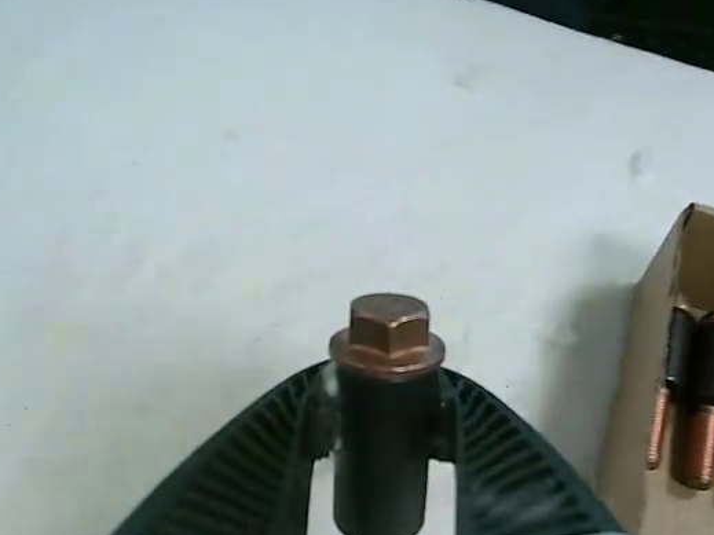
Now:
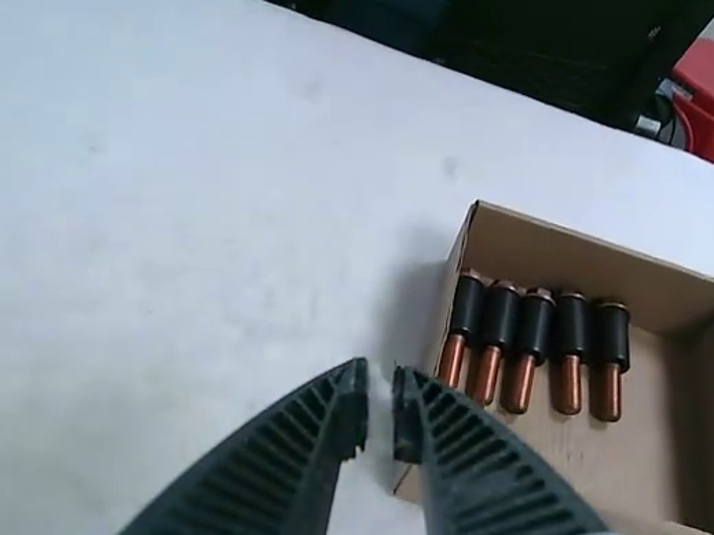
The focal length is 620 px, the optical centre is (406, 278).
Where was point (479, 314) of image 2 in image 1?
[688, 358]
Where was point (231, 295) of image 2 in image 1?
hidden
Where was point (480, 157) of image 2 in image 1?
[678, 152]
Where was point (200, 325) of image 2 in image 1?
hidden
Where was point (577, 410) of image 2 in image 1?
out of view
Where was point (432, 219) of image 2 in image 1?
[617, 229]
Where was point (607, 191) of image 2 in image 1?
out of view
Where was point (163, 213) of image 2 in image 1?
[294, 216]
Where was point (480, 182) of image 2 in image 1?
[679, 183]
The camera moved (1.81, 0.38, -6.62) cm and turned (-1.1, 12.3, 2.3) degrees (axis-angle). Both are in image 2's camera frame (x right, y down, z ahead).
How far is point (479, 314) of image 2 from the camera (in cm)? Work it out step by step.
Match in image 1: (688, 358)
Lens distortion: small
Without the rotation = (688, 358) rotated by (1.1, -12.3, -2.3) degrees = (542, 333)
Shift in x = 542 - 479 = 63 px
Pixels from centre = 542 - 406 = 136 px
Depth = (focal length * move right - pixels from centre * move ahead) / shift = (620 * 1.81 - 136 * (-6.62)) / 63 = (1122.2 - (-900.32)) / 63 = 2022.52 / 63 = 32.1 cm
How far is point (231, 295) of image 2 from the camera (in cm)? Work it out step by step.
Match in image 1: hidden, so can't triangulate
Depth: about 30.9 cm
